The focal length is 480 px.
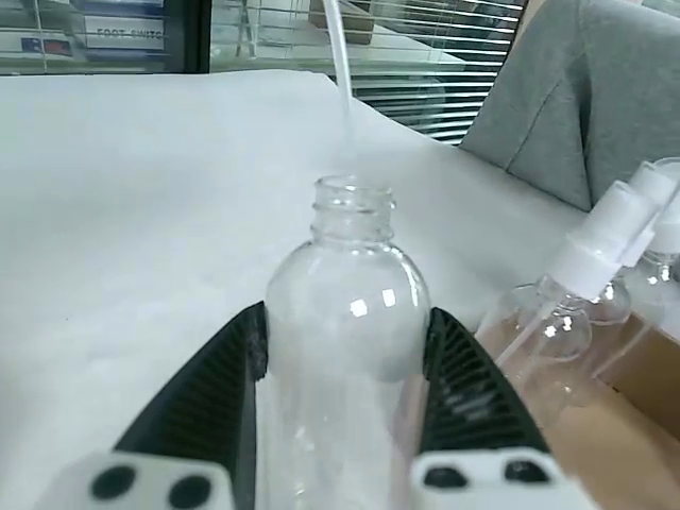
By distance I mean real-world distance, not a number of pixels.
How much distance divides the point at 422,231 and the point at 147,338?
251 millimetres

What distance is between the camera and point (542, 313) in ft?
0.617

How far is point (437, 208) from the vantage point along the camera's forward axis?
0.469m

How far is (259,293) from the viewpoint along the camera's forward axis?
316 millimetres

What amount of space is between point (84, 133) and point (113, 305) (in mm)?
216

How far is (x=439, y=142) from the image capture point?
61.1cm

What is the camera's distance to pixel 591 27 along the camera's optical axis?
340 mm

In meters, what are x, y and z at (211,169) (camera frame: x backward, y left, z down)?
(-0.424, 0.123, -0.076)

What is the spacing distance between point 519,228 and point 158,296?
339 millimetres

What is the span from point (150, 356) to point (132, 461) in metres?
0.194

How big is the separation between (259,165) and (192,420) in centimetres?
38.4

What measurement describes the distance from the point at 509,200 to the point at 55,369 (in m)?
0.435

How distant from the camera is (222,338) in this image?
11.5 cm

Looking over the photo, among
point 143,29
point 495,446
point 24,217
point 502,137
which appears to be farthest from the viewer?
point 143,29

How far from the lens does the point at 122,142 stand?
421 mm

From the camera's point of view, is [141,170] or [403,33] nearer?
[141,170]

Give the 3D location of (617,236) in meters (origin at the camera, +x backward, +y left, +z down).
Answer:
(-0.170, -0.094, -0.007)

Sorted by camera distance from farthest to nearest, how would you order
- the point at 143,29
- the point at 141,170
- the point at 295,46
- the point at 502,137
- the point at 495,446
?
the point at 295,46, the point at 143,29, the point at 502,137, the point at 141,170, the point at 495,446

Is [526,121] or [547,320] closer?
[547,320]

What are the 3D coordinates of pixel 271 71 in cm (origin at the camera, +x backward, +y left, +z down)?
(-68.6, 11.4, -26.2)

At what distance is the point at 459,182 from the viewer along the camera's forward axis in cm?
53.1

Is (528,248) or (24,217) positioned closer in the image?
(24,217)

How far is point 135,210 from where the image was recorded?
34.9 centimetres
